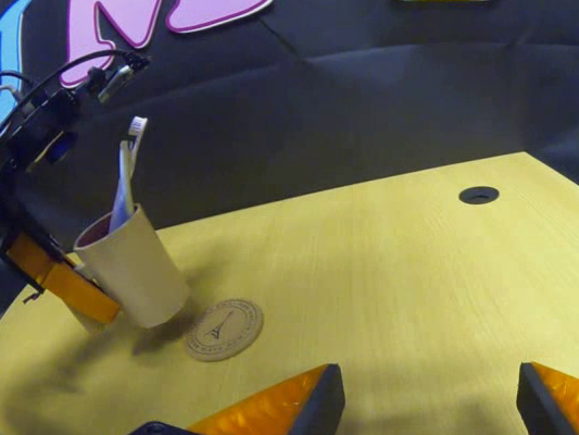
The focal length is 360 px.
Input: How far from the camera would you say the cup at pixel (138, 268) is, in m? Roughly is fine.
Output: Close to 0.28 metres.
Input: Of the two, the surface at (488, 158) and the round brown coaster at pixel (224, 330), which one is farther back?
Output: The surface at (488, 158) lies farther out.
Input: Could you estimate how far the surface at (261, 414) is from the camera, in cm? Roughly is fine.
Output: Roughly 11 centimetres.
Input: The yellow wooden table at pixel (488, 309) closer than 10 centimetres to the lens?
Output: Nope
